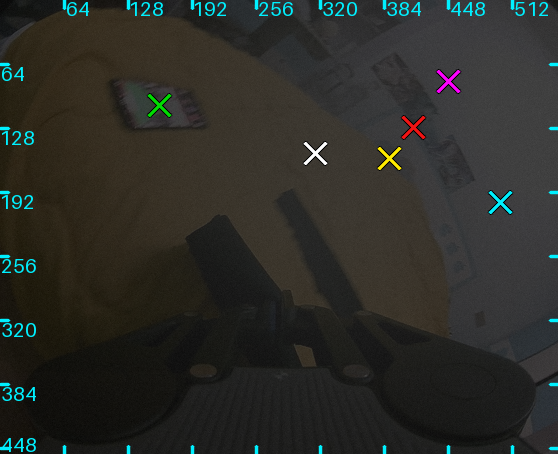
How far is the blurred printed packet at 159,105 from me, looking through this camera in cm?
26
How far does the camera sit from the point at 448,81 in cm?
144
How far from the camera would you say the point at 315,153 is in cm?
63
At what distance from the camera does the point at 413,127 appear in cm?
167
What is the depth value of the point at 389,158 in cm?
138
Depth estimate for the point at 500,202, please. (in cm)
143
